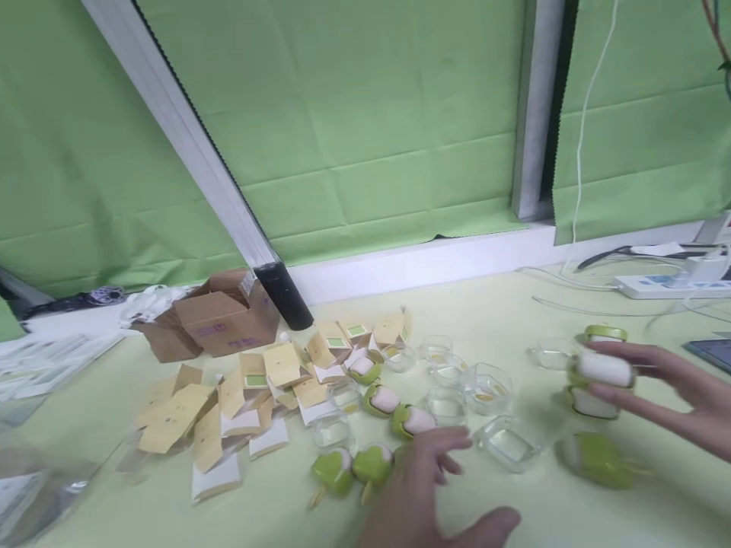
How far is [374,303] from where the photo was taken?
669 mm

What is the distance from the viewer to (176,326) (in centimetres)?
52.9

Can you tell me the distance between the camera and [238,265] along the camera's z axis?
29.22 inches

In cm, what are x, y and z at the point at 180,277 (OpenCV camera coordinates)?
(-62.2, 1.5, 78.7)

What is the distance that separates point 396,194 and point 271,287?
44.5cm

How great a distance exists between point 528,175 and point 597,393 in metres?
0.640

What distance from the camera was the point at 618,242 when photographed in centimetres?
67.0

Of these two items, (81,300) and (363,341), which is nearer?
(363,341)

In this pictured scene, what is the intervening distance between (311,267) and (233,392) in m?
0.405

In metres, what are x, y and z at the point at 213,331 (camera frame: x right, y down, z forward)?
(-0.330, 0.165, 0.515)

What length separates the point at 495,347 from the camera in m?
0.451

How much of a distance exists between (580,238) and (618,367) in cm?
58.9

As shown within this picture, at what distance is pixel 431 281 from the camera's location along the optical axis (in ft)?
2.343

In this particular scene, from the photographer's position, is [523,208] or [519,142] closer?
[519,142]

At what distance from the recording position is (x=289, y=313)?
0.567 meters

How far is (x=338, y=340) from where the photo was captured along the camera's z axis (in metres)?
0.459

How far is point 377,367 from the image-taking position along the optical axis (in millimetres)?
413

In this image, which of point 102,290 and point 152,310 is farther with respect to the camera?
point 102,290

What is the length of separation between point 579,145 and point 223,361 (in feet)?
3.223

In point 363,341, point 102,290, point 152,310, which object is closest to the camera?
point 363,341

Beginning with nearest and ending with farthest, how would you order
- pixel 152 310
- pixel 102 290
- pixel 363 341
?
1. pixel 363 341
2. pixel 152 310
3. pixel 102 290

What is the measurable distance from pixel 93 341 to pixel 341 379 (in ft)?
2.886

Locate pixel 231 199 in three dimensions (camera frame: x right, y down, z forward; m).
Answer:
(-0.330, -0.244, 0.580)
